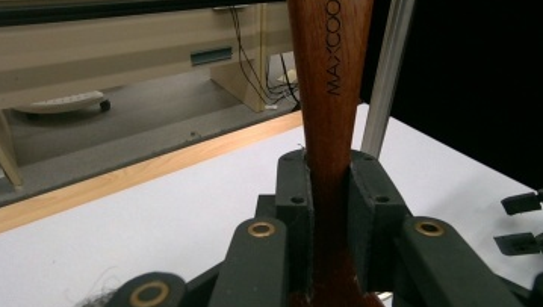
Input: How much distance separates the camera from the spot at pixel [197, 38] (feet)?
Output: 5ft
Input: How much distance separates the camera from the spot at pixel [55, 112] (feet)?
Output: 6ft
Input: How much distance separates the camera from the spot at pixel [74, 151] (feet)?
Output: 5ft
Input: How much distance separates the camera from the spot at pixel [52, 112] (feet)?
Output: 6ft
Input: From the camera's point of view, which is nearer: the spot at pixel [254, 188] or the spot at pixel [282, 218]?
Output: the spot at pixel [282, 218]
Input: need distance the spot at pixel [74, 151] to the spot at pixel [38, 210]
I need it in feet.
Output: 4ft
